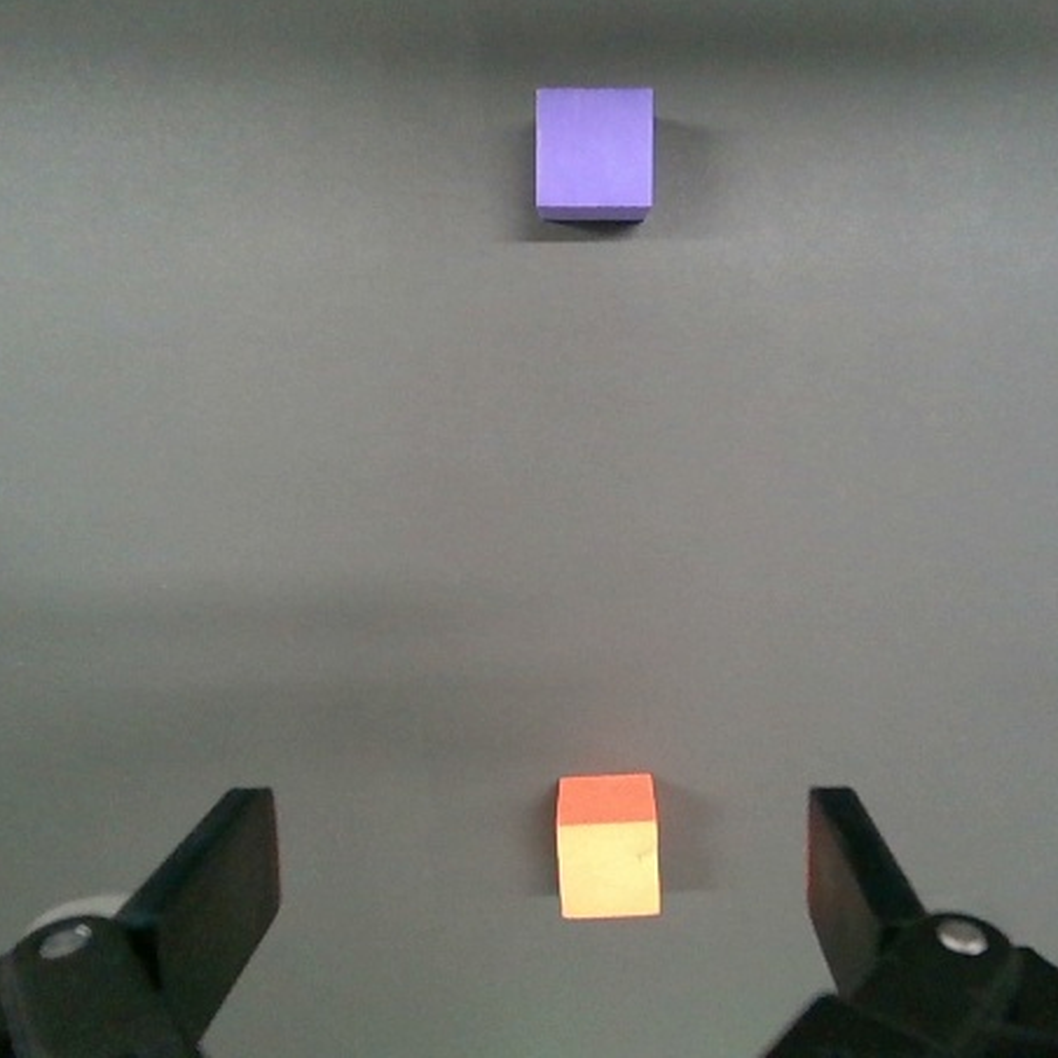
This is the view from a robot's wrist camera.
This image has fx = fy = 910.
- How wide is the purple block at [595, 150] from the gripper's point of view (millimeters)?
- About 63 mm.
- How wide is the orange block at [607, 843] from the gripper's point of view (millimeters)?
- About 62 mm.
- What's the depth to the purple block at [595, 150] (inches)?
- I'd estimate 18.8 in.
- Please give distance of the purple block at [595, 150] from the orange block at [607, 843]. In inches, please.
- Estimated: 15.7 in.
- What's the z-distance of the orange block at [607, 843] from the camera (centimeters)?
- Close to 54.6 cm.
